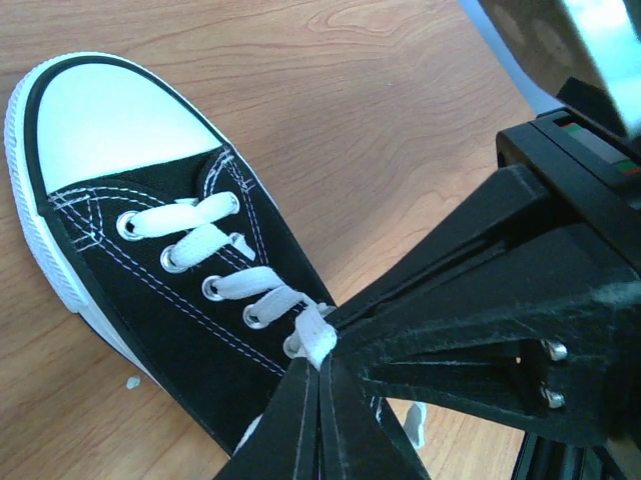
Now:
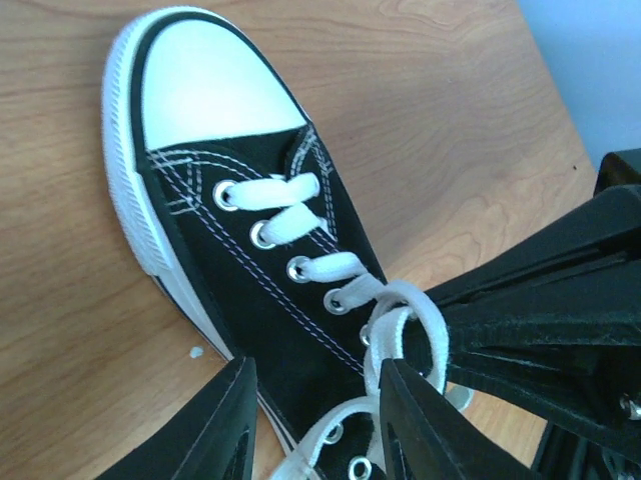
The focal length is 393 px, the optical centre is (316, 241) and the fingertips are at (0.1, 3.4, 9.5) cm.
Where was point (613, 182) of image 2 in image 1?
[508, 162]
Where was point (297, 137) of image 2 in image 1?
[209, 159]
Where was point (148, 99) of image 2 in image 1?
[43, 145]
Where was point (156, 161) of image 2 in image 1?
[56, 202]
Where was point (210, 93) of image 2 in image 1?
[107, 130]
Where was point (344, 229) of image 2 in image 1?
[272, 242]
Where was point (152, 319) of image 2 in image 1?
[83, 356]
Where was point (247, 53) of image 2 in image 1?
[148, 86]
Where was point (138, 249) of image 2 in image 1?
[57, 289]
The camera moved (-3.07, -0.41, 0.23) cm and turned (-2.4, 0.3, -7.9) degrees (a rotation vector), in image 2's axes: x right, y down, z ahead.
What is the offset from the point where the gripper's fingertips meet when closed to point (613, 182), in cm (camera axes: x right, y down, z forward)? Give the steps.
Same point in image 1: (508, 162)
Lens distortion: small
With the camera's turn undone = (508, 162) rotated by (2.4, -0.3, 7.9) degrees = (517, 172)
Parallax in x = 517 - 613 = -96 px
Pixels from centre = 517 - 316 = 201 px
Depth = (focal length · move right - pixels from centre · move ahead) / parallax = (393 · (-3.07) - 201 · 0.23) / (-96) = (-1206.51 - 46.23) / (-96) = -1252.74 / (-96) = 13.0 cm
Right of the camera = (x - centre x) · depth / focal length = (613 - 316) · 13.0 / 393 = 9.8 cm
Down from the camera = (y - centre y) · depth / focal length = (182 - 241) · 13.0 / 393 = -2.0 cm
Offset = (right, down, depth) - fingertips = (9.8, -2.0, 13.0) - (0.1, 3.4, 9.5) = (9.7, -5.4, 3.5) cm
Between the fingers? no
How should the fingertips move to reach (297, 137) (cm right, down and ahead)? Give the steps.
Same point in image 1: (209, 159)
Lens distortion: small
With the camera's turn undone = (209, 159) rotated by (2.4, -0.3, 7.9) degrees = (219, 127)
Parallax in x = 219 - 297 = -78 px
Pixels from centre = 219 - 316 = -97 px
Depth = (focal length · move right - pixels from centre · move ahead) / parallax = (393 · (-3.07) - (-97) · 0.23) / (-78) = (-1206.51 - (-22.31)) / (-78) = -1184.2 / (-78) = 15.2 cm
Right of the camera = (x - centre x) · depth / focal length = (297 - 316) · 15.2 / 393 = -0.7 cm
Down from the camera = (y - centre y) · depth / focal length = (137 - 241) · 15.2 / 393 = -4.0 cm
Offset = (right, down, depth) - fingertips = (-0.7, -4.0, 15.2) - (0.1, 3.4, 9.5) = (-0.8, -7.4, 5.7) cm
Between the fingers? no
